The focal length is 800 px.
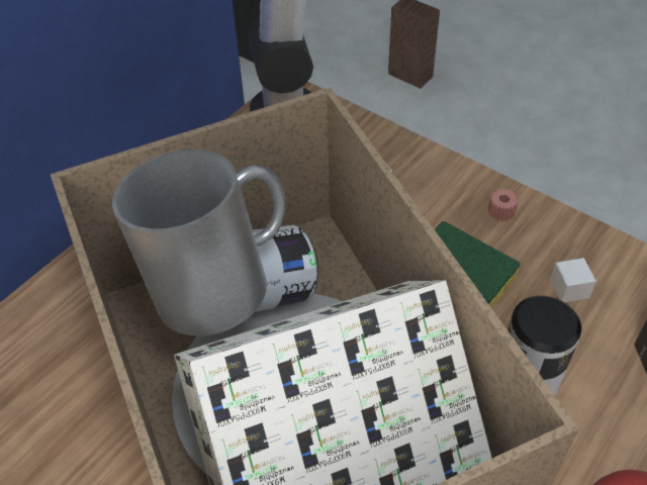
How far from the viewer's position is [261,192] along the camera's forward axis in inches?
31.05

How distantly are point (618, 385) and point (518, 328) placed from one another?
0.18 m

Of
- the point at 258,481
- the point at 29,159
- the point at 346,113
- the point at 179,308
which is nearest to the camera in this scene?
the point at 258,481

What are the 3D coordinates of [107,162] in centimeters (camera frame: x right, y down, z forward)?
(-18.4, -6.8, 68.0)

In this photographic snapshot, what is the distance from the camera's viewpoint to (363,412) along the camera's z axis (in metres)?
0.58

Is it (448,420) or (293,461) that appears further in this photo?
(448,420)

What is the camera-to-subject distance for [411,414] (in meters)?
0.59

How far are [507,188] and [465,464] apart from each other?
0.37 meters

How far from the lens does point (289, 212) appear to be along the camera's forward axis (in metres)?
0.83

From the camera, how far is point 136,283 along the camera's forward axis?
80.5cm

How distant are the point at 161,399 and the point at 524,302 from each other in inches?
13.09

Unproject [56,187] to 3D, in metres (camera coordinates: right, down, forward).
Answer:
(-0.222, -0.046, 0.661)

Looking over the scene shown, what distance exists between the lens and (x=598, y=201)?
2.06 meters

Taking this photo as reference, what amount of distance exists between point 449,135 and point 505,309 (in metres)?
1.51

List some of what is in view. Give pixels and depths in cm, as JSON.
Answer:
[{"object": "cube", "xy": [572, 280], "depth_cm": 76.4}, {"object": "mug", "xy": [201, 254], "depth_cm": 55.5}, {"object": "box", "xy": [340, 395], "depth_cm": 57.5}, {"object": "gear", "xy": [502, 205], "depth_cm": 83.9}]

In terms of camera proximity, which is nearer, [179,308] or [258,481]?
[258,481]

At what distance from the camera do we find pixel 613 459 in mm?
679

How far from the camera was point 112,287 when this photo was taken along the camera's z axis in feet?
2.61
